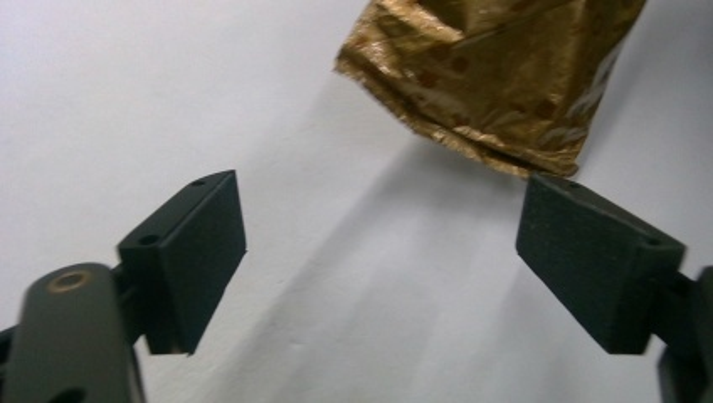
As for the surface at [285, 153] and the surface at [557, 207], the farther away is the surface at [285, 153].
Looking at the surface at [27, 32] and the surface at [560, 254], what sits nearer the lens is the surface at [560, 254].
The Euclidean distance from the surface at [560, 254] to the surface at [61, 101] measures 23.5 cm.
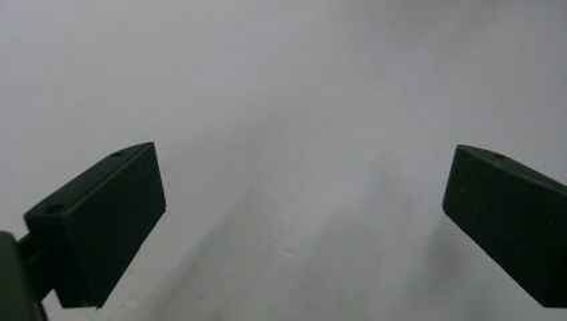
As for the surface at [482, 218] and the surface at [388, 106], the farther away is the surface at [388, 106].
Looking at the surface at [280, 182] and the surface at [407, 289], what sits nearer the lens is the surface at [407, 289].
The Euclidean distance from the surface at [482, 218] to the surface at [464, 270] measures 4.2 cm.
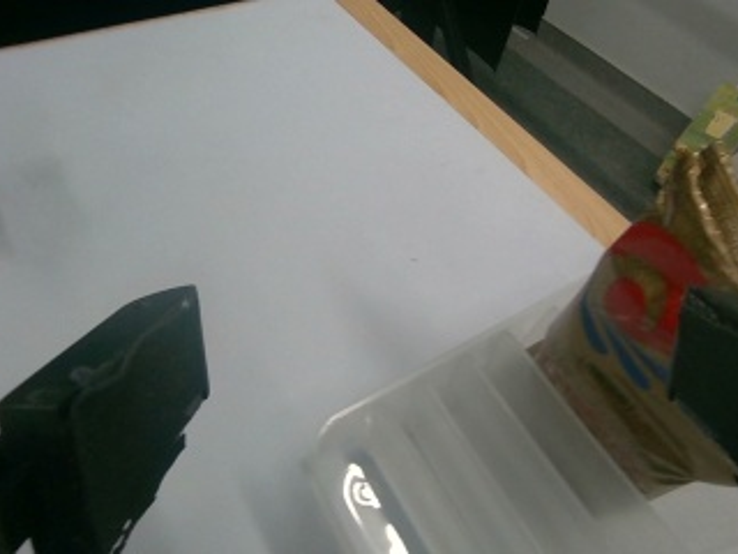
As for the surface at [529, 144] and the surface at [111, 195], the farther away is the surface at [529, 144].
Looking at the surface at [273, 174] and the surface at [723, 234], what sits nearer the lens is the surface at [723, 234].
The Euclidean distance from the surface at [723, 234] to the surface at [556, 58] measures 179.8 cm.
